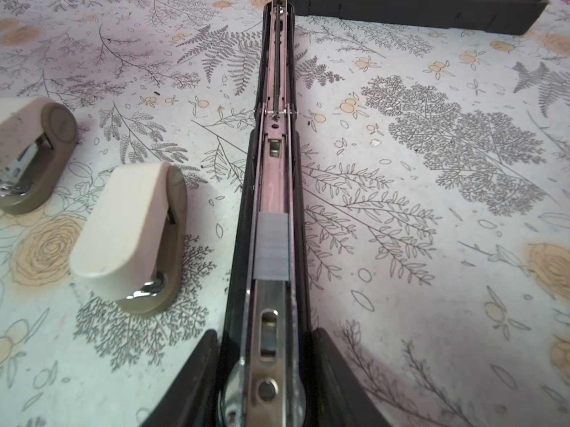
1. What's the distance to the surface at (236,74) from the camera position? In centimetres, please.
19.8
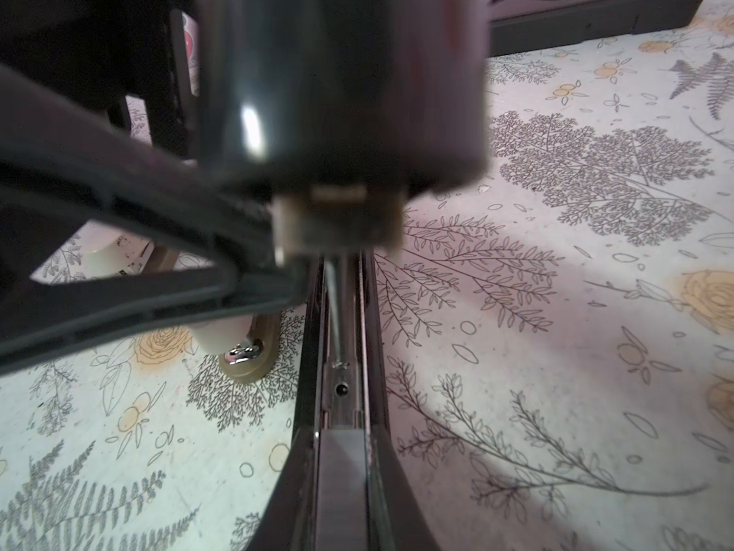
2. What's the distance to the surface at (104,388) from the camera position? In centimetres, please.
15.8
